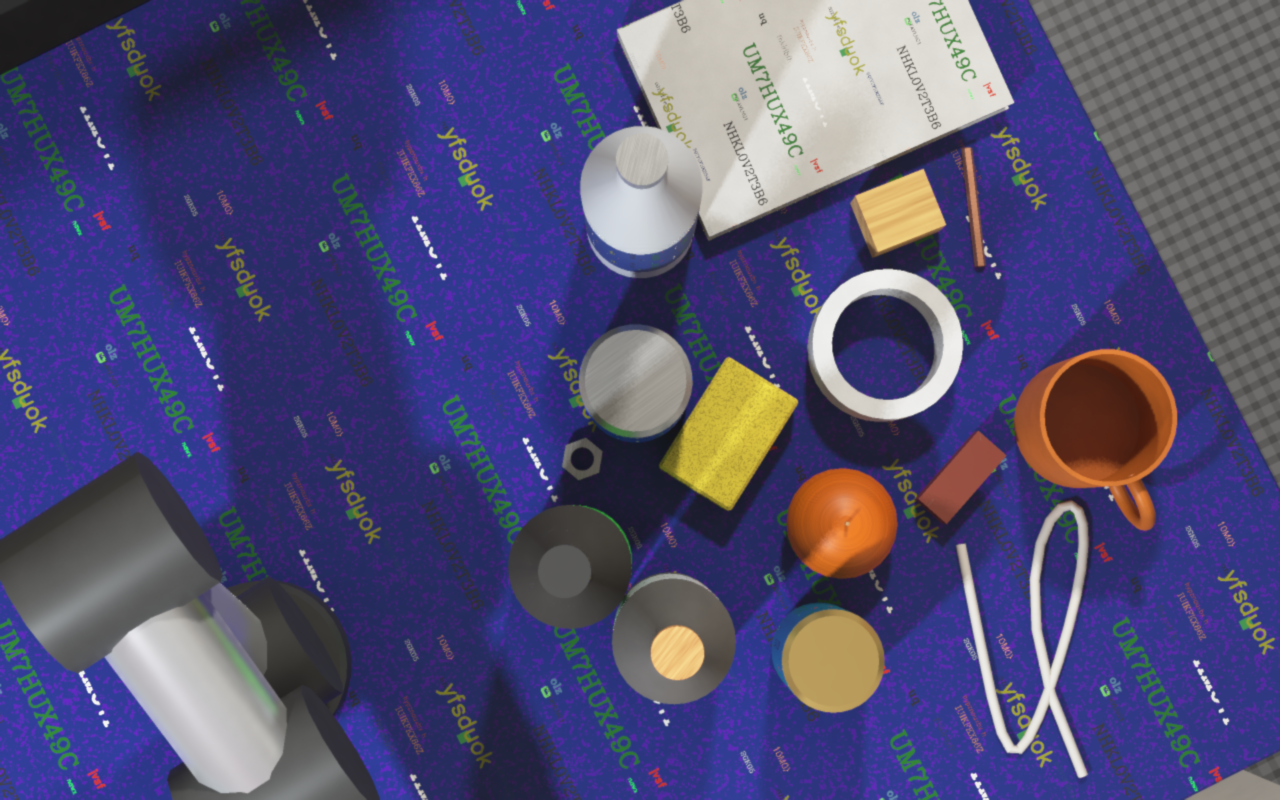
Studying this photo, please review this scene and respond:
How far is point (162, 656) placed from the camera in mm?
1347

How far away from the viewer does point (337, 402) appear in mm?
1632

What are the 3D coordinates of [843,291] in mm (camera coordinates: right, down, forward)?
(138, -73, 1589)

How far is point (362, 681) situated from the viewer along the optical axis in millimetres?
1623

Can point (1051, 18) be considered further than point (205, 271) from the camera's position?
Yes

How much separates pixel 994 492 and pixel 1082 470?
0.205ft

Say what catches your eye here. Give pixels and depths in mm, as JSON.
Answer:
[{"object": "block", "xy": [897, 213], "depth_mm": 1601}]

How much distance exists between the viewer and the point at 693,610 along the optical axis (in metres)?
1.407

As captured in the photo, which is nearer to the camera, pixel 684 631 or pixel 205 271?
pixel 684 631

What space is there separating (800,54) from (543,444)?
1.061 ft

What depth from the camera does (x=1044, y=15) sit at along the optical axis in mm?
2360

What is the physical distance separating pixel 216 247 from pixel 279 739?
15.62 inches

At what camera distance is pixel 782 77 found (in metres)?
1.620

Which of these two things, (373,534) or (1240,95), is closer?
(373,534)

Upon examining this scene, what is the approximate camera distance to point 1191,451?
1632 millimetres

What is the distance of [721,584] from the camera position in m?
1.627

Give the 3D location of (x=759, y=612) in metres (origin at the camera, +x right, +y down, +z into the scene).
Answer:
(0.083, 0.147, 1.626)

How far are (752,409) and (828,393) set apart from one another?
0.054 meters
